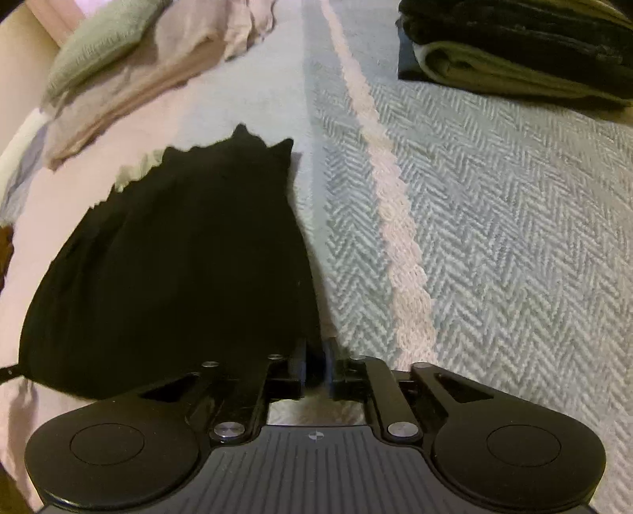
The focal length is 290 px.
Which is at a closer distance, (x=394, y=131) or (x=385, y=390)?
(x=385, y=390)

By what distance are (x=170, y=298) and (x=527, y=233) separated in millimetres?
244

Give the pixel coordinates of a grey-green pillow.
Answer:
(99, 47)

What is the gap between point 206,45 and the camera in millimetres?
412

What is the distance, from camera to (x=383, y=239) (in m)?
0.194

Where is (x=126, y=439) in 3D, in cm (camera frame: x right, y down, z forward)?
(-3.9, 3.6, 4.6)

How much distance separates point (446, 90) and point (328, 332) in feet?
0.860

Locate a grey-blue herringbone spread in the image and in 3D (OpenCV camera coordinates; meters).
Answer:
[494,218], at (0.130, -0.038, 0.172)

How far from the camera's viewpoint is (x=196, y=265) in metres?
0.177

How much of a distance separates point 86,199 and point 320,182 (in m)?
0.413

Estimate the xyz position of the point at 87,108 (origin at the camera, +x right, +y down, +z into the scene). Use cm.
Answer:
(-54.7, -40.5, 47.9)

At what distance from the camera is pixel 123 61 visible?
428 millimetres

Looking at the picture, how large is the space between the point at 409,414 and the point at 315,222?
17.0cm

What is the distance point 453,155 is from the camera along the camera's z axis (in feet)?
0.658

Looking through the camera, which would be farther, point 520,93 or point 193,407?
point 520,93

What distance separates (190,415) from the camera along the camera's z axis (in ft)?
0.194

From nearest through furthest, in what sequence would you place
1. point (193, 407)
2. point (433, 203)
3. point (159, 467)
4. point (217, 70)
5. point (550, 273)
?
point (159, 467) < point (193, 407) < point (550, 273) < point (433, 203) < point (217, 70)

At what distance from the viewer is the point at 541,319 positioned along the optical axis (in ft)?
0.449

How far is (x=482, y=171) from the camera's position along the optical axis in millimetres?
187
